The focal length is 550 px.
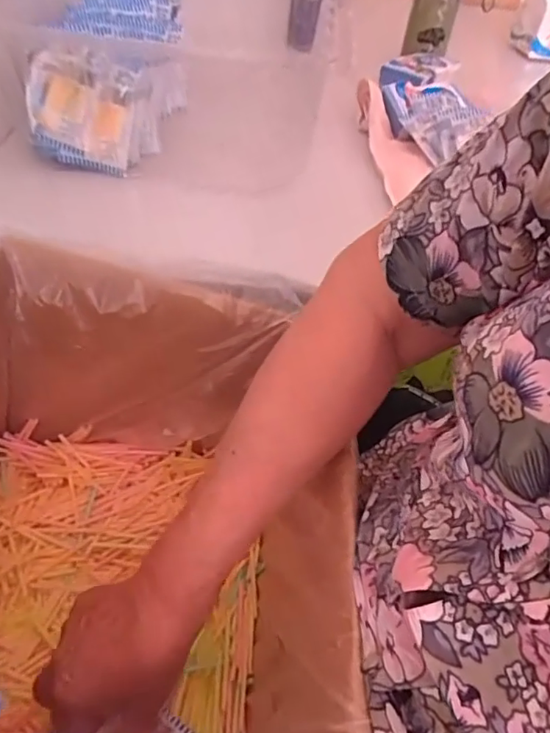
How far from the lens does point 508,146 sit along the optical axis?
23.1cm

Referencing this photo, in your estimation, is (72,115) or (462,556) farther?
(72,115)

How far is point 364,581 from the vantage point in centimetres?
27.1

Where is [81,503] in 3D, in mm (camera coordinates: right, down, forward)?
(-172, 123, 485)

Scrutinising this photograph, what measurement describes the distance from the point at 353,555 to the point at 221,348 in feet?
0.595

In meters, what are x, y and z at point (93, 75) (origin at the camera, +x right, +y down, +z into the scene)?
(-0.175, -0.279, 0.532)

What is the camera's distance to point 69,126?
21.12 inches

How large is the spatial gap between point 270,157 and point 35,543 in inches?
21.79

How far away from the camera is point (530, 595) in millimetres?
175

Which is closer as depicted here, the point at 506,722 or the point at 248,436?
the point at 506,722

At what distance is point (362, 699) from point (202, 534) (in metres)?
0.119

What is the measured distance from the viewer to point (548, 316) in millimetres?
191

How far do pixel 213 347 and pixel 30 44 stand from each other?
13.30 inches

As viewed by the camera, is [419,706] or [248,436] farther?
[248,436]

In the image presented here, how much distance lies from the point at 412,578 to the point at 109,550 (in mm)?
321

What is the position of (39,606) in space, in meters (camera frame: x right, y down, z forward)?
(-0.184, 0.188, 0.423)

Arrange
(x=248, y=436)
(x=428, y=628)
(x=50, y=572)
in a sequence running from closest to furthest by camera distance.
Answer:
(x=428, y=628), (x=248, y=436), (x=50, y=572)

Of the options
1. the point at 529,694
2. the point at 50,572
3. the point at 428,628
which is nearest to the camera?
the point at 529,694

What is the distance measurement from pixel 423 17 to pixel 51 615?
3.047ft

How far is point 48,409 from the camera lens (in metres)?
0.493

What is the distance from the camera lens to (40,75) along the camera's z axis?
52.5 centimetres

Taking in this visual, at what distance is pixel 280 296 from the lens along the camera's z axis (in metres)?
0.403

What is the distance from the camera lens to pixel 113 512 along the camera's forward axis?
1.567 feet
